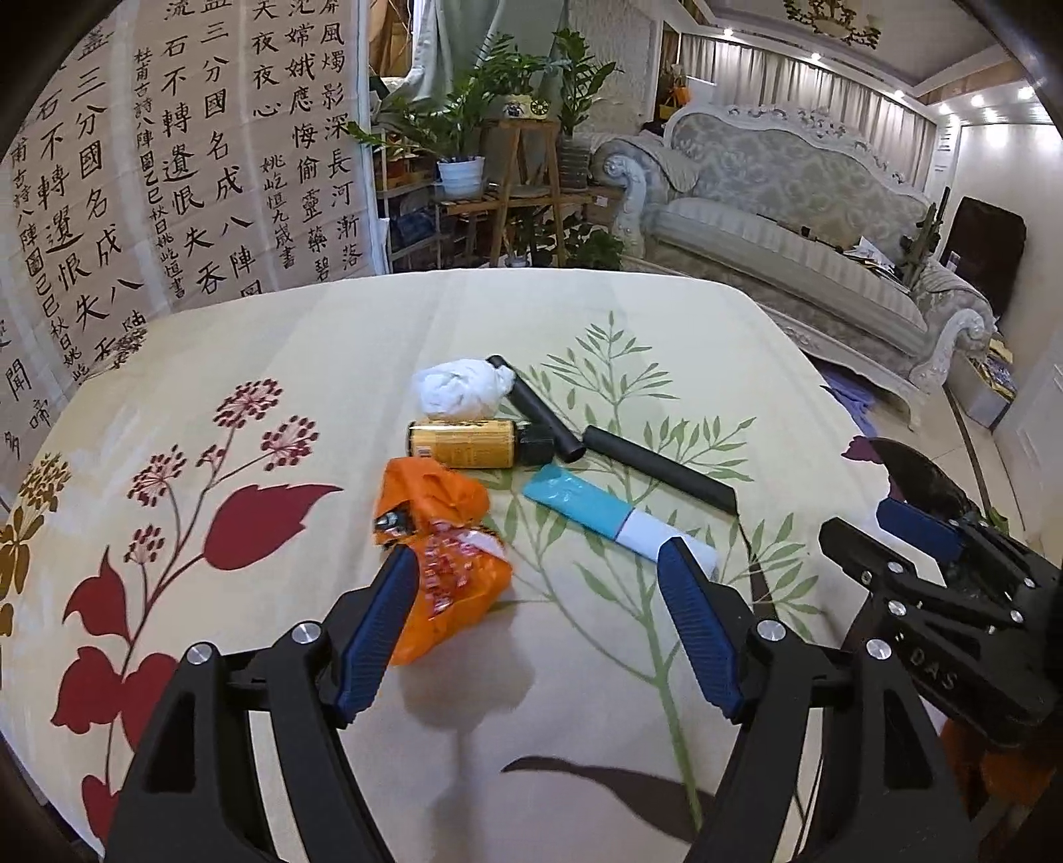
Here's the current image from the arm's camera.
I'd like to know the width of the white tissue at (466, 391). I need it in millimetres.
48 millimetres
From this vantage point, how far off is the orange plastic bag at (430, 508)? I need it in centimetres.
13.5 centimetres
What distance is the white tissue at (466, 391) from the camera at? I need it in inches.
7.7 inches
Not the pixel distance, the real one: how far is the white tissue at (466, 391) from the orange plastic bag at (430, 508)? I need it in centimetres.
7.8 centimetres
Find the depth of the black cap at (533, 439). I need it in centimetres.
19.5 centimetres
